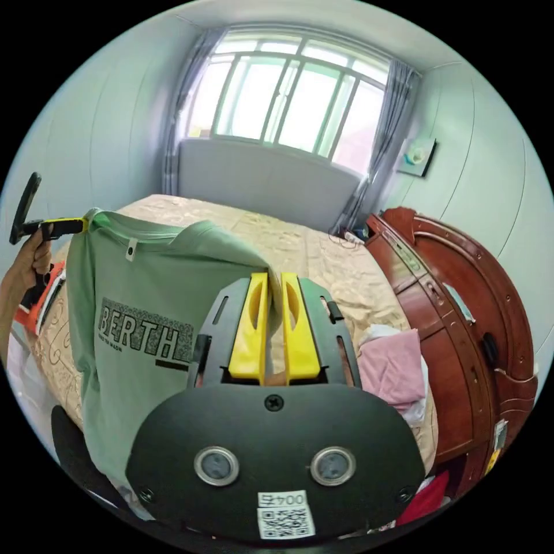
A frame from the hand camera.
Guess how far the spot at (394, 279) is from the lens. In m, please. 0.938 m.
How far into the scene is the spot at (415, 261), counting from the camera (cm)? 83.4 cm.
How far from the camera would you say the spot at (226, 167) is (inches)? 63.6 in.
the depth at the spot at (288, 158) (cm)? 153.1 cm.
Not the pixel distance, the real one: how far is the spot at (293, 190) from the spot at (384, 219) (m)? 1.068 m.
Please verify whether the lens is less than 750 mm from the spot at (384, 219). Nope.
